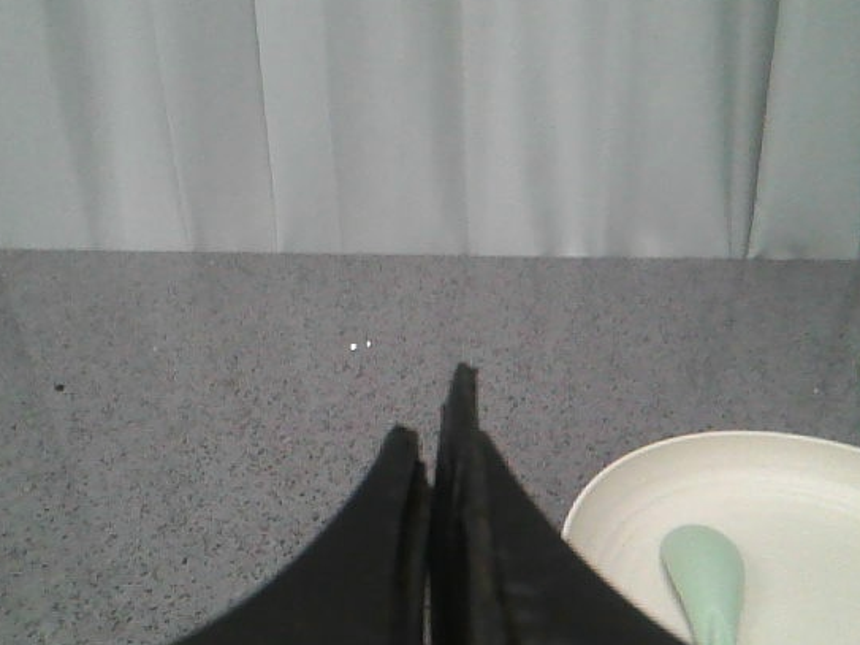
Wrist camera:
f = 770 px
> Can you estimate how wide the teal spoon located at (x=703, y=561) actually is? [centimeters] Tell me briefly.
The estimated width of the teal spoon located at (x=703, y=561) is 3.0 centimeters.
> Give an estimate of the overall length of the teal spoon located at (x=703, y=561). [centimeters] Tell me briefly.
The longest measurement of the teal spoon located at (x=703, y=561) is around 6.1 centimeters.
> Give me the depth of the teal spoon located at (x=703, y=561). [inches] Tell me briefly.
The teal spoon located at (x=703, y=561) appears at a camera distance of 14.4 inches.
